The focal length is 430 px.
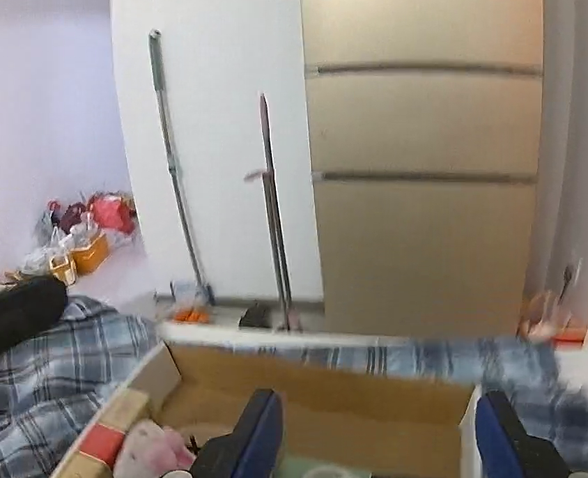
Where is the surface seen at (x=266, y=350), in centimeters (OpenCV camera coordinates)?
(-2.6, 10.0, 37.9)

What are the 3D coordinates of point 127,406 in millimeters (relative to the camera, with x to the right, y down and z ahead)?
(-110, 101, 244)

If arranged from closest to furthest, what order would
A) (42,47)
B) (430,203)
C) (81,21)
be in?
(430,203), (42,47), (81,21)

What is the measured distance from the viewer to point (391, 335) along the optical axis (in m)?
1.12

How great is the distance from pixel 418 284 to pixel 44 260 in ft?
7.73

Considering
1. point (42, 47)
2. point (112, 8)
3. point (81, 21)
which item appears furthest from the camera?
point (81, 21)

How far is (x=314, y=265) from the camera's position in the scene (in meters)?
1.69

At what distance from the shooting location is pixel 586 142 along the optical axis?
3.496 ft

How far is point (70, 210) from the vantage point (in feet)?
8.98

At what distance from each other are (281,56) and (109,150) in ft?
7.69

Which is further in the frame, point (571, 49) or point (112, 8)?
point (112, 8)

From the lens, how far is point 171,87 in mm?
1554

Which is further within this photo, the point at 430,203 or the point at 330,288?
the point at 330,288

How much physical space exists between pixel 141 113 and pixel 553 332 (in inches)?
66.92

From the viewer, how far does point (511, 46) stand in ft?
2.49

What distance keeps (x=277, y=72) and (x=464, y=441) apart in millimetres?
1403

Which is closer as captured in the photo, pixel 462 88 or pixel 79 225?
pixel 462 88

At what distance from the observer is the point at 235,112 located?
153.1cm

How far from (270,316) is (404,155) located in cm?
103.3

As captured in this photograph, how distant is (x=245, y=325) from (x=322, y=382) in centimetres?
147.1

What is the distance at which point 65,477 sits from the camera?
7.52 inches

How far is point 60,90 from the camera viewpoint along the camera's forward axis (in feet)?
8.87

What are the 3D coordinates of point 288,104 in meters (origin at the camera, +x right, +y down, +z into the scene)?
(-0.030, -0.473, 1.467)
